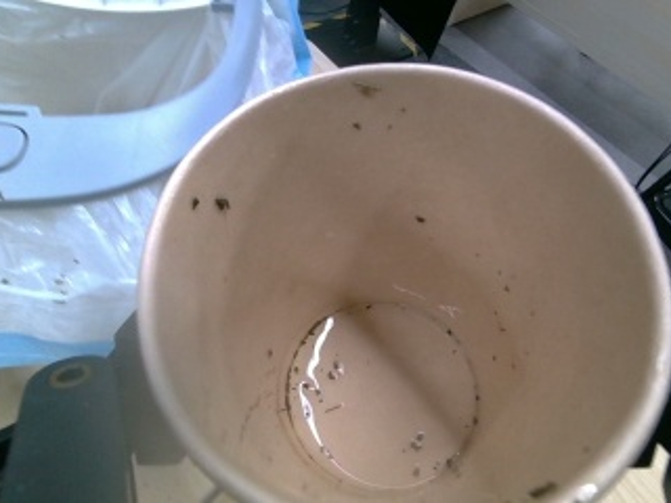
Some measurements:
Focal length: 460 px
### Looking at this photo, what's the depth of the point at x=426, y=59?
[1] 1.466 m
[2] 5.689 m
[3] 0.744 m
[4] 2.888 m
[1]

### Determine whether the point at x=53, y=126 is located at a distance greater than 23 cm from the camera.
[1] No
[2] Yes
[1]

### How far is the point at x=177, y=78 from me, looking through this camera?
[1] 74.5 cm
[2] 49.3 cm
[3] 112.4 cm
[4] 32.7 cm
[4]

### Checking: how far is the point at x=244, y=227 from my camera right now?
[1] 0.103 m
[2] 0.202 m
[1]

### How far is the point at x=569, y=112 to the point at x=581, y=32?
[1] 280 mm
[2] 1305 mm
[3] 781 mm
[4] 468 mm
[1]

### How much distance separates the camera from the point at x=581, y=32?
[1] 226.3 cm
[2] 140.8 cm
[2]

